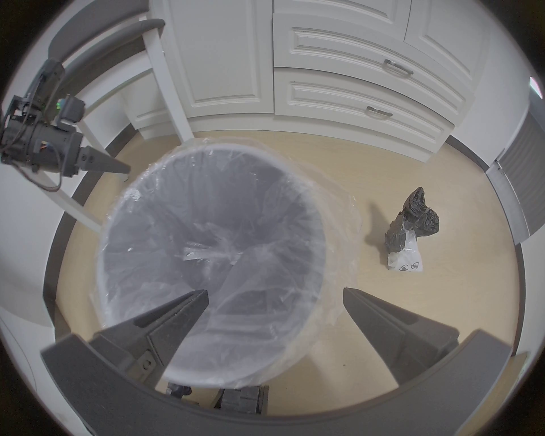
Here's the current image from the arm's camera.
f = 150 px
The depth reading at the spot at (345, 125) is 49.7 centimetres.
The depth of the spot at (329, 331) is 25.4 centimetres.
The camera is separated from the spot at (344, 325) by 25.6 centimetres.
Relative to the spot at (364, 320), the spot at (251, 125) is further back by 50.4 centimetres.
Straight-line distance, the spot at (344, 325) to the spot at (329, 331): 3.6 centimetres.
